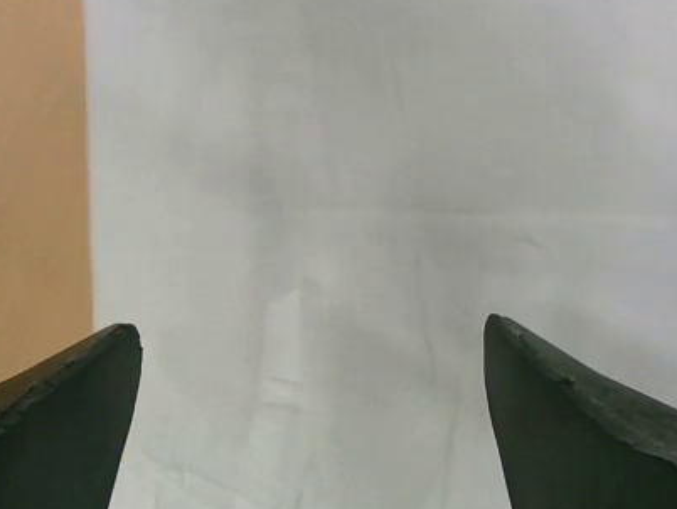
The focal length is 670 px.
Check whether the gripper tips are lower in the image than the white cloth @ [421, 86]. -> yes
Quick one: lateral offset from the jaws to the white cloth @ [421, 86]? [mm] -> 32 right
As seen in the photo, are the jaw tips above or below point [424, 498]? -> above
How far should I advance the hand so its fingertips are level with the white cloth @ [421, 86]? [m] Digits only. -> 0.085
